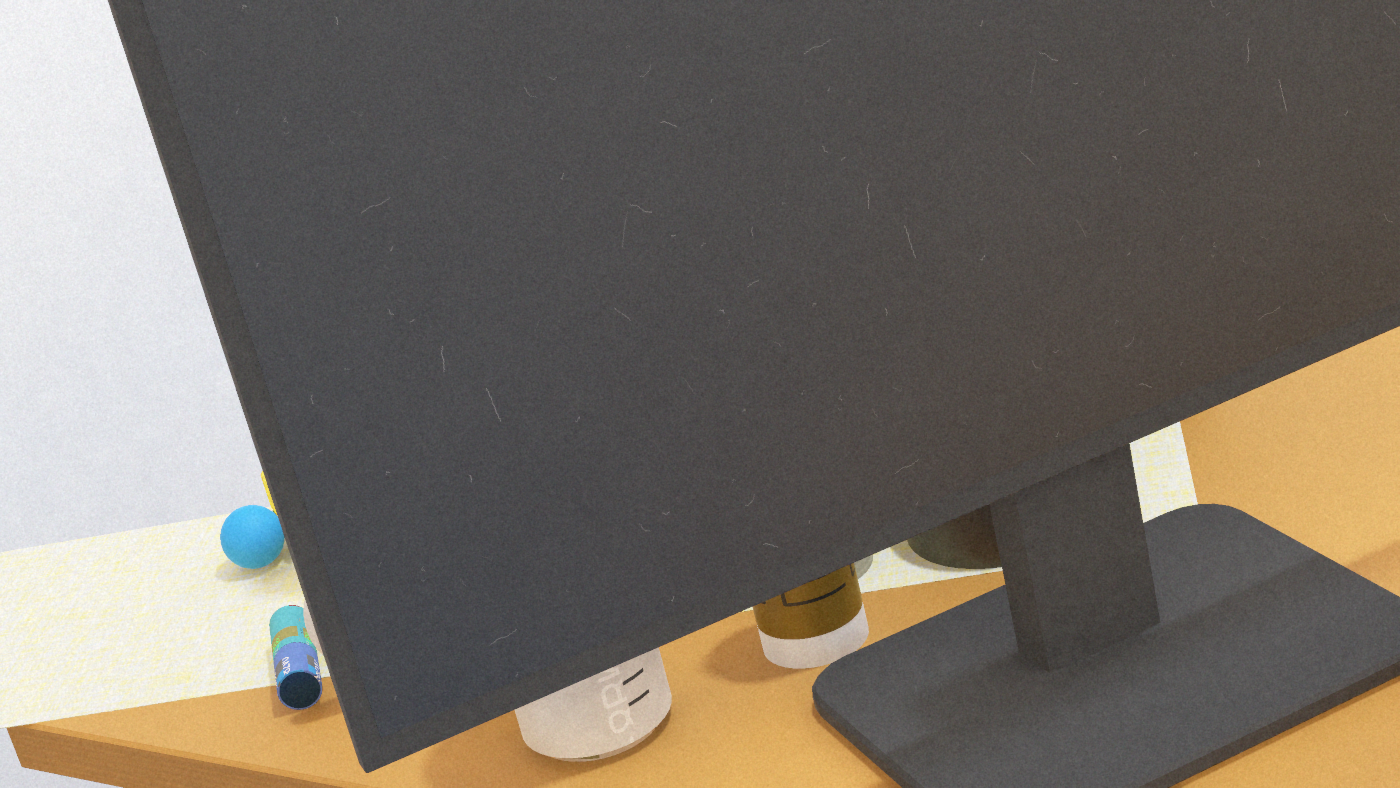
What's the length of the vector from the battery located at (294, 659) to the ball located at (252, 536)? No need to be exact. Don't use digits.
one hundred forty-four millimetres
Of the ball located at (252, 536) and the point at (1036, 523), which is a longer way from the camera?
the ball located at (252, 536)
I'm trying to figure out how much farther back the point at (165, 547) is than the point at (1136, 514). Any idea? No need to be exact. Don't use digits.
three hundred forty-one millimetres
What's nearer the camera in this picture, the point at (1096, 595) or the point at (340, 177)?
the point at (340, 177)
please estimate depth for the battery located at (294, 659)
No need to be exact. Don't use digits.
one thousand one hundred seventy-five millimetres
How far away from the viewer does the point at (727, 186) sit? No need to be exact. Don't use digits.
nine hundred millimetres
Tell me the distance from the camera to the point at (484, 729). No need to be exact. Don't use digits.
one thousand one hundred twenty-one millimetres
